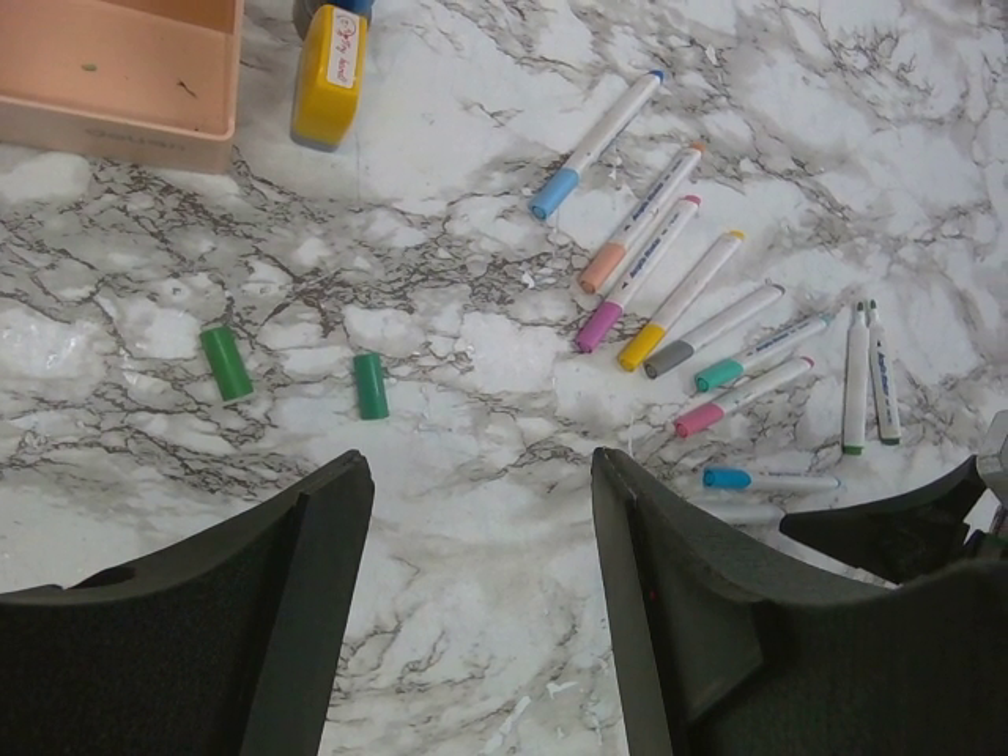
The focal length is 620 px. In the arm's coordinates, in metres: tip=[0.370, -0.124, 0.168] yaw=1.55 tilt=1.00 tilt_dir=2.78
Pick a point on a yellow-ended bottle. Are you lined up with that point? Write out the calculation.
Yellow-ended bottle: at (331, 74)
Where the gripper would land if lowered straight down: (338, 438)
Gap right in the picture ≈ -0.016 m
Gap up in the picture ≈ 0.141 m
Picture right, in the arm's axes = (cos(yaw), sin(yaw)) = (cos(1.55), sin(1.55)) = (0.021, 1.000)
Picture up, in the arm's axes = (-sin(yaw), cos(yaw)) = (-1.000, 0.021)
Move = gap right × picture right + gap up × picture up = -0.016 × (0.021, 1.000) + 0.141 × (-1.000, 0.021) = (-0.141, -0.013) m
Goal = tip + move = (0.370, -0.124) + (-0.141, -0.013) = (0.229, -0.137) m
Distance to move = √((-0.141)² + (-0.013)²) = 0.142 m
Lined up (within 0.02 m)? 0.142 ≥ 0.02, so no
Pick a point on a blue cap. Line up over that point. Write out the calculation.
Blue cap: at (564, 180)
Where the gripper would land if lowered straight down: (338, 438)
Gap right in the picture ≈ 0.115 m
Gap up in the picture ≈ 0.134 m
Picture right, in the arm's axes = (cos(yaw), sin(yaw)) = (cos(1.55), sin(1.55)) = (0.021, 1.000)
Picture up, in the arm's axes = (-sin(yaw), cos(yaw)) = (-1.000, 0.021)
Move = gap right × picture right + gap up × picture up = 0.115 × (0.021, 1.000) + 0.134 × (-1.000, 0.021) = (-0.132, 0.118) m
Goal = tip + move = (0.370, -0.124) + (-0.132, 0.118) = (0.238, -0.006) m
Distance to move = √((-0.132)² + 0.118²) = 0.177 m
Already lined up (within 0.02 m)? 0.177 ≥ 0.02, so no
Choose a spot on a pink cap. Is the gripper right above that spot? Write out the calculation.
Pink cap: at (604, 318)
Where the gripper would land if lowered straight down: (338, 438)
Gap right in the picture ≈ 0.142 m
Gap up in the picture ≈ 0.063 m
Picture right, in the arm's axes = (cos(yaw), sin(yaw)) = (cos(1.55), sin(1.55)) = (0.021, 1.000)
Picture up, in the arm's axes = (-sin(yaw), cos(yaw)) = (-1.000, 0.021)
Move = gap right × picture right + gap up × picture up = 0.142 × (0.021, 1.000) + 0.063 × (-1.000, 0.021) = (-0.060, 0.143) m
Goal = tip + move = (0.370, -0.124) + (-0.060, 0.143) = (0.310, 0.019) m
Distance to move = √((-0.060)² + 0.143²) = 0.155 m
Lined up (within 0.02 m)? 0.155 ≥ 0.02, so no
